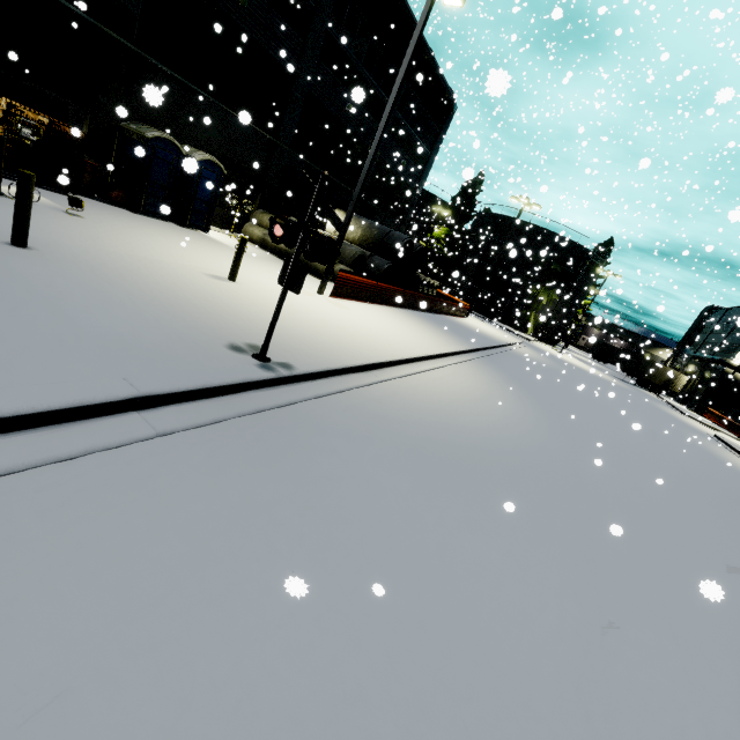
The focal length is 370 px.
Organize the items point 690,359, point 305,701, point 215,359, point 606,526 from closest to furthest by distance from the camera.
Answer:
point 305,701, point 215,359, point 606,526, point 690,359

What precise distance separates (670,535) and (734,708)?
390 centimetres

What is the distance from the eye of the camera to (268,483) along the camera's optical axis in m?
3.77

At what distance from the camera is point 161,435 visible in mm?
3732

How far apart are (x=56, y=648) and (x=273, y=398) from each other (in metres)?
3.46

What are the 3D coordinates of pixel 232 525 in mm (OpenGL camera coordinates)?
(-1159, -1315, -3129)

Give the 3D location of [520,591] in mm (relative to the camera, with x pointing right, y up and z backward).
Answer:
(1571, -2305, -3852)

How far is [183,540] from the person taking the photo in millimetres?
2818

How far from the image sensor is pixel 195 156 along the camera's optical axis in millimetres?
14312

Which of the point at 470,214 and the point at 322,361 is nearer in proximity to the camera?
the point at 322,361

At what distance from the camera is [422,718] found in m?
2.38

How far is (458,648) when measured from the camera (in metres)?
2.95

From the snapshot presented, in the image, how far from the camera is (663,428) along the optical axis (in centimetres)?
2075

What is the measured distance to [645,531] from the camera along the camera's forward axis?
21.8 ft

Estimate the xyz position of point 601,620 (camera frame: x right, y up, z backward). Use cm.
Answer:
(248, -268, -396)

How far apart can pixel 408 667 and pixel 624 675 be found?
2300 mm

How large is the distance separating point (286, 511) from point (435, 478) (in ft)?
8.09

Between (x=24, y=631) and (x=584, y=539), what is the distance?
6175 mm

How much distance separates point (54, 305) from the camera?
15.5 feet

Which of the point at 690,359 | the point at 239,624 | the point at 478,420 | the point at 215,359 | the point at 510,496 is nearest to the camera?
the point at 239,624

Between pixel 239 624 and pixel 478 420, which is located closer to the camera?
pixel 239 624

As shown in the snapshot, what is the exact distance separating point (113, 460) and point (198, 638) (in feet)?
5.73

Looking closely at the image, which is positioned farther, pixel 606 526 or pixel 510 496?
pixel 606 526
